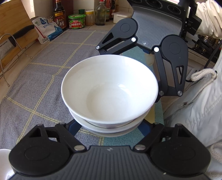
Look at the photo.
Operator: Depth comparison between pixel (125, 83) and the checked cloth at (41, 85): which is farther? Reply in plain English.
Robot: The checked cloth at (41, 85) is the farther one.
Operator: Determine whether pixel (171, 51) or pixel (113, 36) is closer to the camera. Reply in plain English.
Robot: Going with pixel (171, 51).
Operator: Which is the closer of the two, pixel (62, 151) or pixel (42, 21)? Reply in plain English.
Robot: Going with pixel (62, 151).
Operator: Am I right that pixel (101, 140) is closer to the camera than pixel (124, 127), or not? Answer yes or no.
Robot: no
